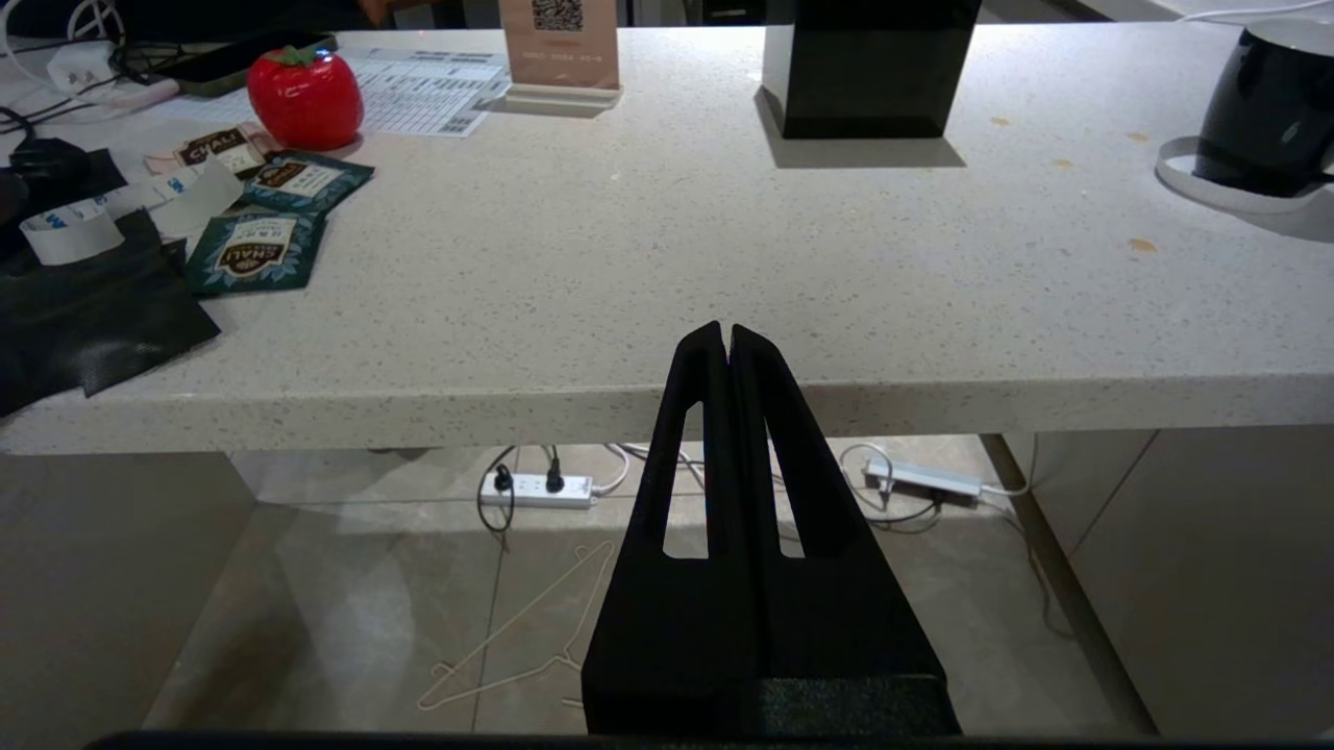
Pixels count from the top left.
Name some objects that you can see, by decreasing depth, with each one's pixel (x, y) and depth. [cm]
1. white power strip: [875, 470], 135.4 cm
2. white power strip: [529, 491], 132.2 cm
3. white paper sheet: [403, 92], 62.6 cm
4. white power adapter: [73, 68], 61.9 cm
5. black box: [834, 69], 50.3 cm
6. red apple figurine: [309, 101], 49.7 cm
7. white tape strip: [1176, 164], 49.2 cm
8. green tea bag packet: [291, 180], 47.1 cm
9. white tape strip: [179, 203], 44.3 cm
10. black mug: [1268, 129], 42.9 cm
11. green tea bag packet: [241, 253], 40.9 cm
12. black plastic bag: [100, 322], 35.6 cm

